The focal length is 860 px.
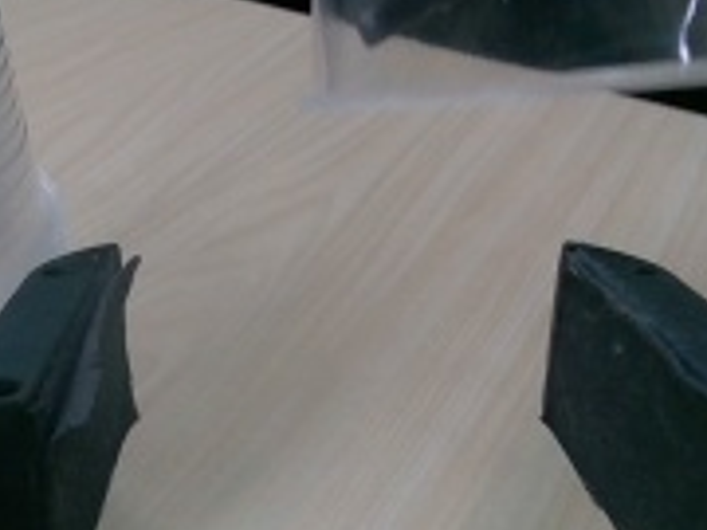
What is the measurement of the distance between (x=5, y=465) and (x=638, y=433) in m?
0.06

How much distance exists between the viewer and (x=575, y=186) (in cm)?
39.4

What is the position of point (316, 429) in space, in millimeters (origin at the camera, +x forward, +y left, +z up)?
(256, 12, -49)

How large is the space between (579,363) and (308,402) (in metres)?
0.17

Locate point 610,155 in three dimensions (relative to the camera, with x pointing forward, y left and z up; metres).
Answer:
(0.421, -0.120, 0.052)

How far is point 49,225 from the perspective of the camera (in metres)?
0.17

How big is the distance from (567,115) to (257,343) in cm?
24.6

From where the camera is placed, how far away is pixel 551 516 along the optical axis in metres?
0.24

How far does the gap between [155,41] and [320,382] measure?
0.30 meters

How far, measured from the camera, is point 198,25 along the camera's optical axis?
0.52 meters

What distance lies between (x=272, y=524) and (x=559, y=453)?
89 millimetres

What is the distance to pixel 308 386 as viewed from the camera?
0.27m

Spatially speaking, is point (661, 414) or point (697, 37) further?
point (697, 37)

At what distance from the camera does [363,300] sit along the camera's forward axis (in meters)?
0.31

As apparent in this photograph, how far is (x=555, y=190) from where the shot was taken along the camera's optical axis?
15.30 inches

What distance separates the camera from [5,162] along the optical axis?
15.3 cm

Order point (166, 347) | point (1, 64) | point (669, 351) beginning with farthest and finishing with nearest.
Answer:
point (166, 347), point (1, 64), point (669, 351)

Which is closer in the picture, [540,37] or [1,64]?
[540,37]

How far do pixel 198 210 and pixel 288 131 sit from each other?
84 millimetres

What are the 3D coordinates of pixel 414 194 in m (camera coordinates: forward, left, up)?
(0.376, -0.025, 0.031)

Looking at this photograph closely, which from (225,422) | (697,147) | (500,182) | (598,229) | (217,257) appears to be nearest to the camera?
(225,422)

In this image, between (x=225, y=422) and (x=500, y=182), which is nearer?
(x=225, y=422)

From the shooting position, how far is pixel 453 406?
271mm
